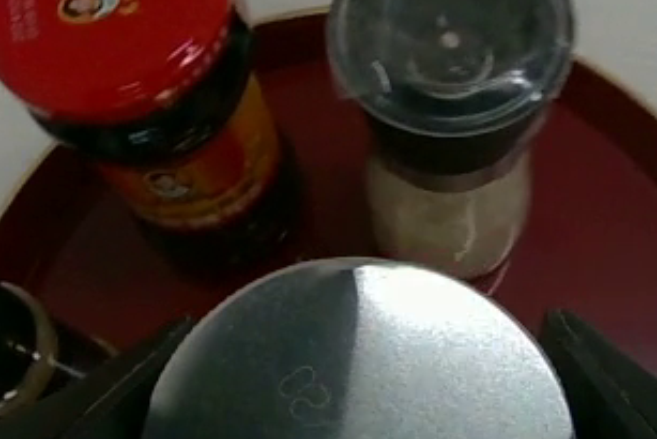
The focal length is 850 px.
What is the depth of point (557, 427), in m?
0.10
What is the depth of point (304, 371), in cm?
10.0
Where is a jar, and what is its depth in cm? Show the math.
Position in the image: (114, 31)
Edge pixels: (84, 154), (236, 7)
Size in pixels = √((236 - 84)² + (154 - 7)²) = 211 px
Physical size ≈ 5.7 cm
Depth = focal length · physical size / size in pixels = 850 · 5.7 / 211 = 23.0 cm
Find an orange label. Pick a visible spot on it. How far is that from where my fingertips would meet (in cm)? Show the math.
Where the fingertips would meet: pixel (373, 335), depth ≈ 14.9 cm
Orange label: pixel (200, 191), depth ≈ 26.4 cm
Ahead = object depth - fingertip depth = 26.4 - 14.9 = 11.5 cm
Right of the fingertips ≈ -5.8 cm
Down from the fingertips ≈ -3.0 cm
Total distance = √(ahead² + right² + down²) = √(11.5² + (-5.8)² + (-3.0)²) = 13.2 cm
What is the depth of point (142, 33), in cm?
20.8
